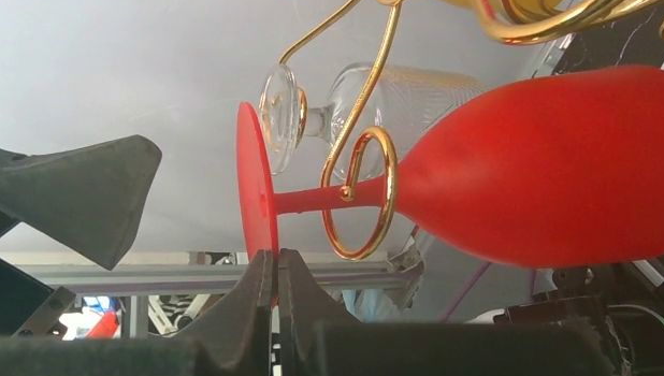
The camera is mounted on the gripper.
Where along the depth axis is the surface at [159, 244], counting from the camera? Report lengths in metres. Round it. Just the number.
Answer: 0.62
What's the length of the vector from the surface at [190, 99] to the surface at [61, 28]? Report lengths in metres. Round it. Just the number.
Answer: 0.14
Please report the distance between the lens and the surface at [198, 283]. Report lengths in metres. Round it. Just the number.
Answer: 0.62
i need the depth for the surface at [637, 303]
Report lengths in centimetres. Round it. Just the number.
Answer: 42
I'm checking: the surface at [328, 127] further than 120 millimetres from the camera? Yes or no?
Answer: Yes.
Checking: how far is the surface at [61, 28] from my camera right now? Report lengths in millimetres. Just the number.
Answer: 409
